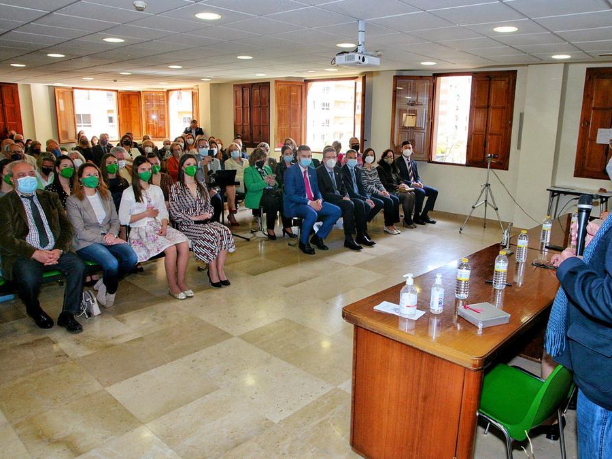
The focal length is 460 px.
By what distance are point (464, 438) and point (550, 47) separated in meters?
5.35

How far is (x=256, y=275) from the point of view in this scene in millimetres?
5162

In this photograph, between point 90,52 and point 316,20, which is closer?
point 316,20

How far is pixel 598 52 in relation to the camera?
18.7ft

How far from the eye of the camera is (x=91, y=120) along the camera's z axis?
15.1m

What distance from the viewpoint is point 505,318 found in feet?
6.76

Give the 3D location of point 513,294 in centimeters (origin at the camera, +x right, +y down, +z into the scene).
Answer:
(115, 36, 245)

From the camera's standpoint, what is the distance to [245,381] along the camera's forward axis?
3071 mm

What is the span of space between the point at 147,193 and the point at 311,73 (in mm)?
6197

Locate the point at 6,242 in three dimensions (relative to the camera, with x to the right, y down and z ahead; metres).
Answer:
(-2.33, 0.10, 3.71)

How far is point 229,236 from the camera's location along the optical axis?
4798 mm

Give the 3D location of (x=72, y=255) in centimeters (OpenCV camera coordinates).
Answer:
(-194, 22, 393)

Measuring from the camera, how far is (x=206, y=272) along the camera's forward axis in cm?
530

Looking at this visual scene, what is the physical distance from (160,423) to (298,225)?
4165 mm

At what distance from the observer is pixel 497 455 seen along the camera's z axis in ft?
7.74

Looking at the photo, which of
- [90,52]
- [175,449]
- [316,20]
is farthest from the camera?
[90,52]

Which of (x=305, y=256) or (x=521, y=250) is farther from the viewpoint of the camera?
(x=305, y=256)

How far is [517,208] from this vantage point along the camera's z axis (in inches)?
303

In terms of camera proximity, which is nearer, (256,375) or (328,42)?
(256,375)

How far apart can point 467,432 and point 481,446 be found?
738mm

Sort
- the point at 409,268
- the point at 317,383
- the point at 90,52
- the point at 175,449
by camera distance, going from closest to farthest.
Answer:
the point at 175,449 < the point at 317,383 < the point at 409,268 < the point at 90,52

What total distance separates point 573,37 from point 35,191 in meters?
5.48

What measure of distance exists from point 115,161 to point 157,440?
379cm
